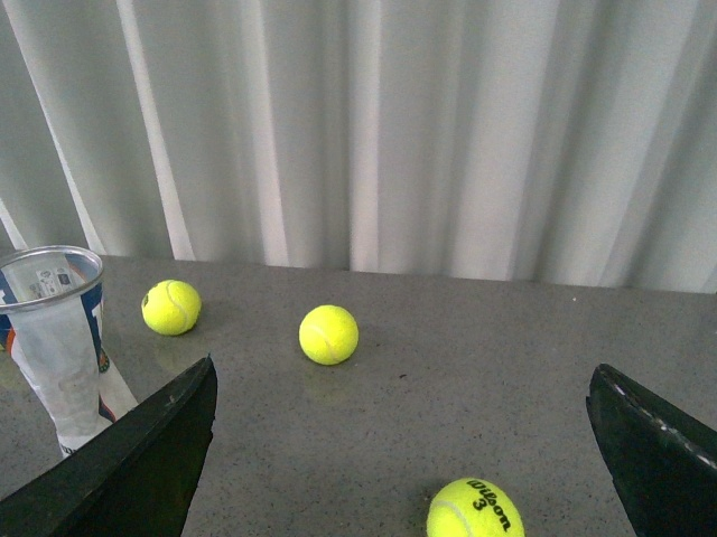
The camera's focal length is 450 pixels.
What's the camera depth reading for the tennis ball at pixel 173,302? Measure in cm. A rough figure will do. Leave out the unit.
54
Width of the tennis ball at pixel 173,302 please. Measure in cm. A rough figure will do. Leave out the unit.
7
